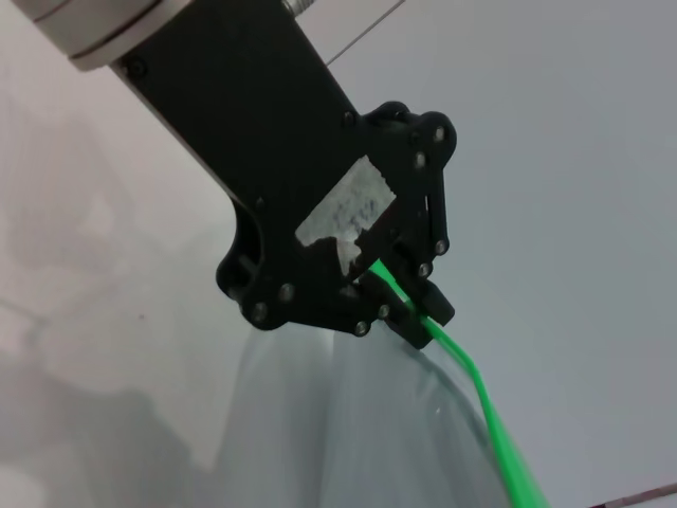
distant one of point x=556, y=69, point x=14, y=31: Point x=556, y=69.
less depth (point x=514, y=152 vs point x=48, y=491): Point x=48, y=491.
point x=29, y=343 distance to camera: 286 millimeters.
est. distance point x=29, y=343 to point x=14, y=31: 186 millimeters.
